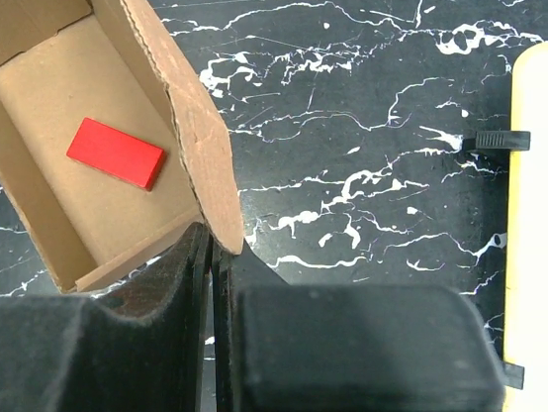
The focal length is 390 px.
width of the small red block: 2.7 cm
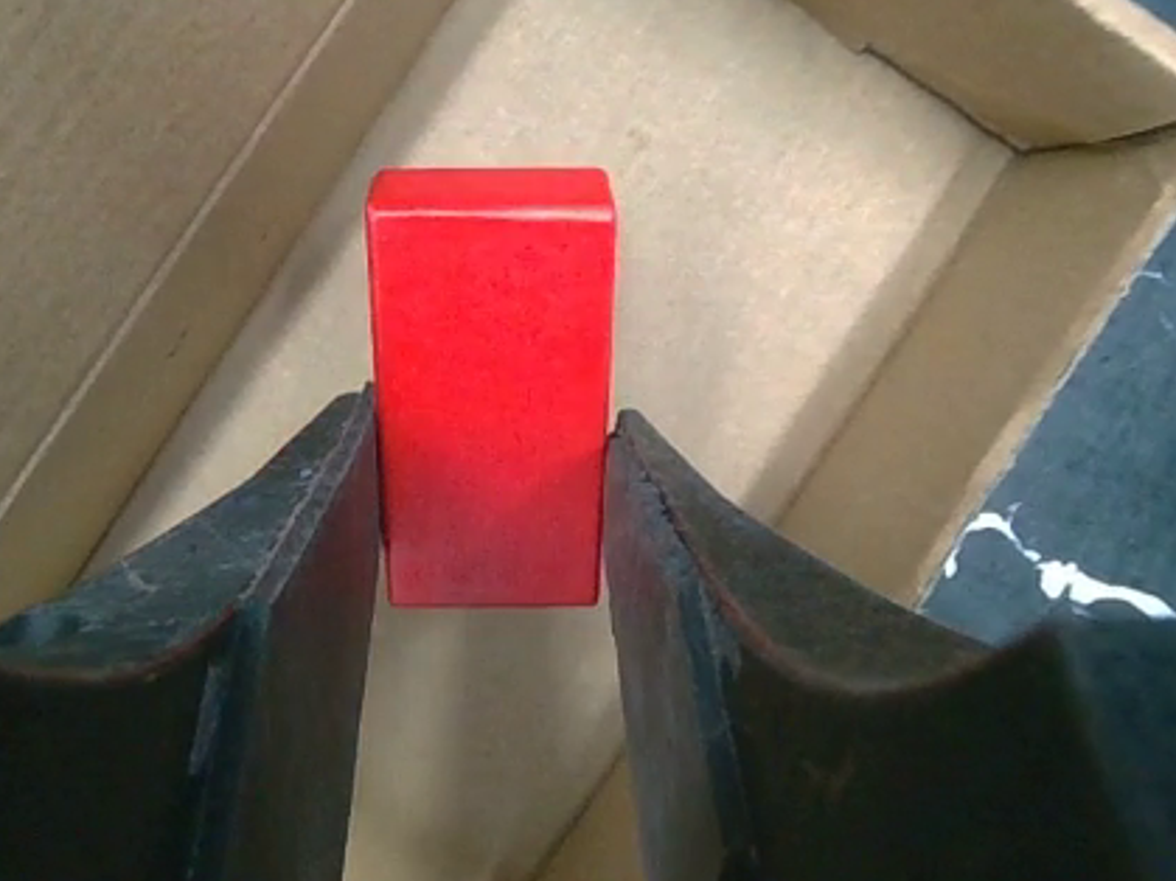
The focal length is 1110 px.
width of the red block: 2.7 cm
